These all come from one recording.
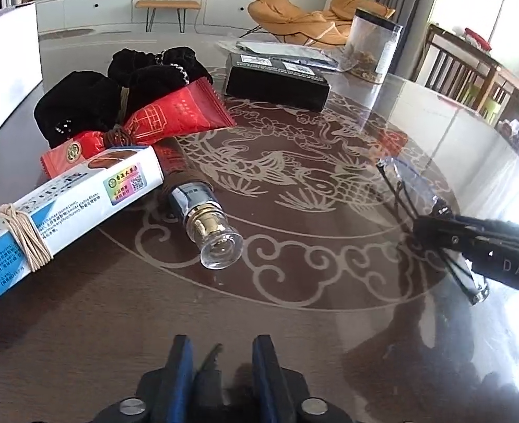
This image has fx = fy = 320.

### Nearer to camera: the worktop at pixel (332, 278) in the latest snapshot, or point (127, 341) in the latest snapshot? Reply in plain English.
Point (127, 341) in the latest snapshot, it seems.

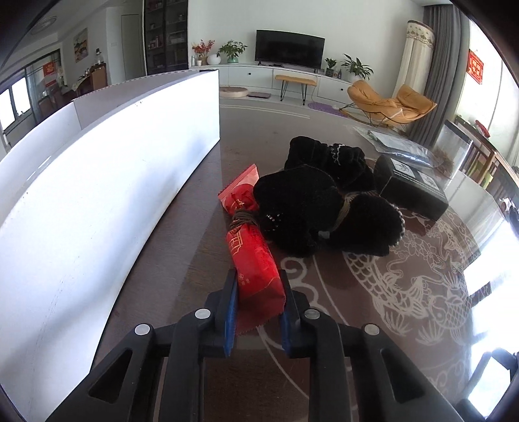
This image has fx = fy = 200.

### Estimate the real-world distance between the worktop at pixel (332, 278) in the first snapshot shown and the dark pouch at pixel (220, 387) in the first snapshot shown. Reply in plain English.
The distance is about 0.086 m.

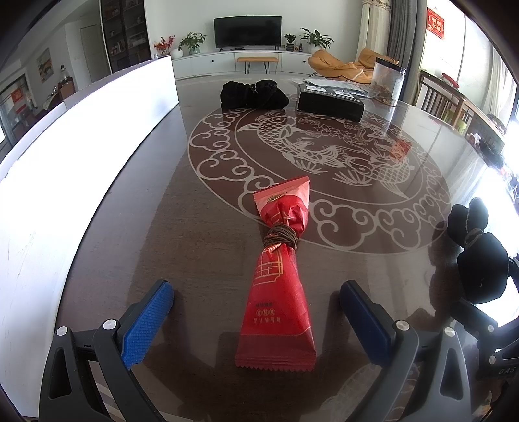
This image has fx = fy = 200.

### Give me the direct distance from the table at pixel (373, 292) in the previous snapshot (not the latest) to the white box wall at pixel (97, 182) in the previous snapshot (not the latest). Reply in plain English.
Approximately 0.197 m.

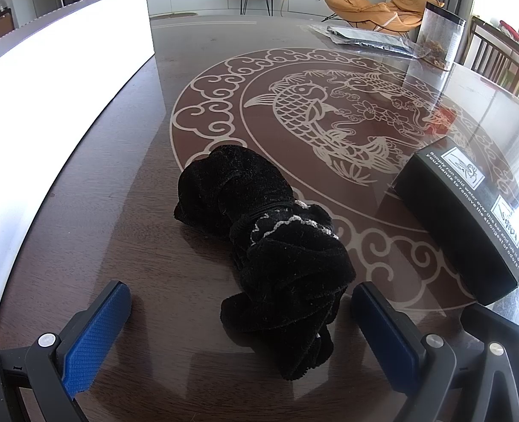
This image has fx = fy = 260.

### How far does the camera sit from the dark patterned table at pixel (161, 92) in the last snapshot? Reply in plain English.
The camera is 0.213 m from the dark patterned table at pixel (161, 92) in the last snapshot.

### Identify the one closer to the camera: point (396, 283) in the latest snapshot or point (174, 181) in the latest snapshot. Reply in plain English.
Point (396, 283) in the latest snapshot is nearer.

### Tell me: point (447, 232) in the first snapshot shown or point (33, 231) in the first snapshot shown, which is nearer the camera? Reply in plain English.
That would be point (33, 231) in the first snapshot shown.

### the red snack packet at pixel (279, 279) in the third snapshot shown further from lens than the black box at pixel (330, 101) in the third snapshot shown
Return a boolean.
False

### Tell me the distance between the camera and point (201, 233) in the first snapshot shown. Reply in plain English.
0.143 m from the camera.

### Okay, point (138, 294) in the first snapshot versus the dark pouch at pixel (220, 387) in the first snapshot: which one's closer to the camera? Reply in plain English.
The dark pouch at pixel (220, 387) in the first snapshot, it seems.

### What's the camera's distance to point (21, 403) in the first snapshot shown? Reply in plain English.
Somewhere near 0.085 m.

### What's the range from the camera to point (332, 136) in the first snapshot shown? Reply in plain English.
Estimated at 0.296 m.

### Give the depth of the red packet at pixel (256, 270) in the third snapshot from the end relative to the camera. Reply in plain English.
0.104 m, roughly.

